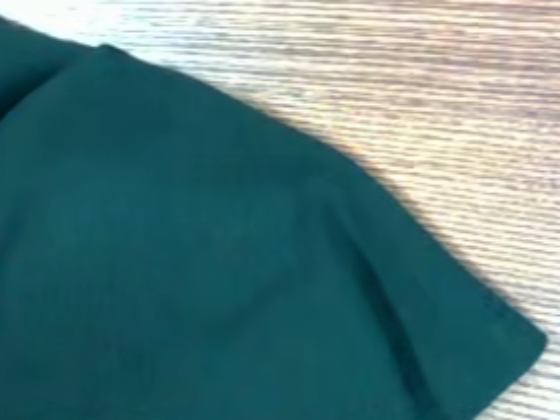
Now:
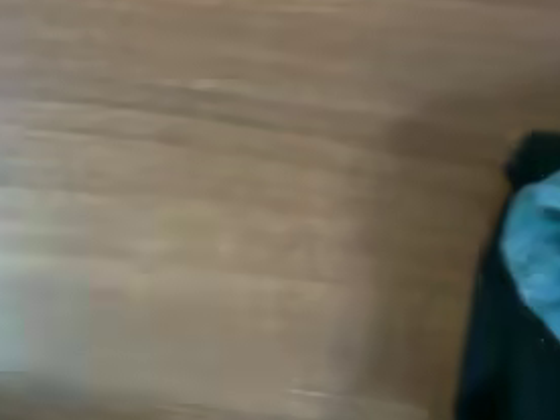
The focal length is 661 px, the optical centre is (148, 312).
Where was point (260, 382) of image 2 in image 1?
out of view
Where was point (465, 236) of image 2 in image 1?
out of view
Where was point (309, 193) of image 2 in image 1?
out of view
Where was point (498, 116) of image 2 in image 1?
out of view
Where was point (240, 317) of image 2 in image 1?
out of view
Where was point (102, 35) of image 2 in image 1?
out of view
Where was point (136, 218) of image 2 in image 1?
out of view
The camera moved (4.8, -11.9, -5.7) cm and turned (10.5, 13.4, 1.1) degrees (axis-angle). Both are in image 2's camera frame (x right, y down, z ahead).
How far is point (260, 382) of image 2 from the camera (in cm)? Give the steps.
Match in image 1: out of view, so can't triangulate
Depth by eye ≈ 26.5 cm
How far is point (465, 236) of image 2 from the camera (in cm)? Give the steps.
Match in image 1: out of view, so can't triangulate
Depth by eye ≈ 26.2 cm
